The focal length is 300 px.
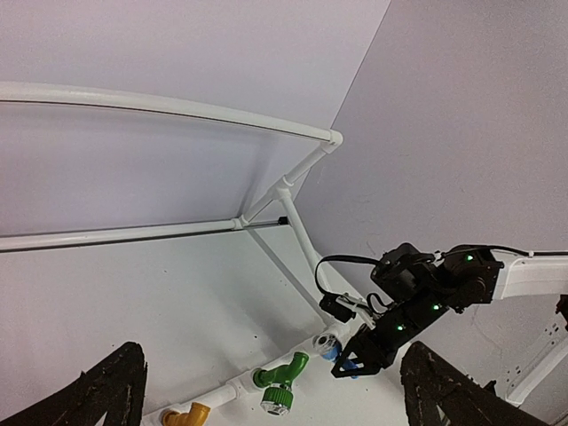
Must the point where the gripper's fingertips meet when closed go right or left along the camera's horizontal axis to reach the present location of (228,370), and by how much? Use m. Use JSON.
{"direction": "left", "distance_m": 0.080}

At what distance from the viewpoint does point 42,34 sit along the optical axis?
0.317m

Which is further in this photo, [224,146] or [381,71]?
[381,71]

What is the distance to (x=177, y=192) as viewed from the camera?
67.7cm

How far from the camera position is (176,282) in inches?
22.51

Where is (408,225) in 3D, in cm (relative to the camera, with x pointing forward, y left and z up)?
(72.2, -33.8, -4.6)

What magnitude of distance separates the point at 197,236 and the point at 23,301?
1.440ft

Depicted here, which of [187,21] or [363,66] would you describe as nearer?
[187,21]

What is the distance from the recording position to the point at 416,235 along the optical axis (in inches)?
27.80

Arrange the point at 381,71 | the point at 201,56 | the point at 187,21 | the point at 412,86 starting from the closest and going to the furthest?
the point at 187,21
the point at 201,56
the point at 412,86
the point at 381,71

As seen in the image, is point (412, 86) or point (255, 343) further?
point (412, 86)

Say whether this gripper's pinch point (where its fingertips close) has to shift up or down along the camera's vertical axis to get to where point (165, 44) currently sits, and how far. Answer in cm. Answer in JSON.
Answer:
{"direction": "up", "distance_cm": 34.3}

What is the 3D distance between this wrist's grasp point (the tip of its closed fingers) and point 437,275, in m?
0.310

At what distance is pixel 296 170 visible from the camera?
0.692 meters

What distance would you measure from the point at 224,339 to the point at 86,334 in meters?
0.242

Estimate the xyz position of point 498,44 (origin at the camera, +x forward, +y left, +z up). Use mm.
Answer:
(509, -526, 386)

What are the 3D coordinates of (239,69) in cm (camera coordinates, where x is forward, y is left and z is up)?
(58.4, 7.7, 28.8)

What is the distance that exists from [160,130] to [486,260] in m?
0.593

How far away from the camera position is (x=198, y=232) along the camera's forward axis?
741mm

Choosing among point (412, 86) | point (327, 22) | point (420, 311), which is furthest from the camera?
point (412, 86)

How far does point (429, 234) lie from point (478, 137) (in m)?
0.267

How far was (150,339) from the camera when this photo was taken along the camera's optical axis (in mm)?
437

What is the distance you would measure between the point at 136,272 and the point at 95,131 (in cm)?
28.1

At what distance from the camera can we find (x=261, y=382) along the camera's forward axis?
37.2 centimetres

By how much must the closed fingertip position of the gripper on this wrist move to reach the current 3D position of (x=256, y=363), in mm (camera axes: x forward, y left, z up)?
(389, 34, -222)

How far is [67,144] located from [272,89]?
0.455 meters

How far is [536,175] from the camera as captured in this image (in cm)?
48.6
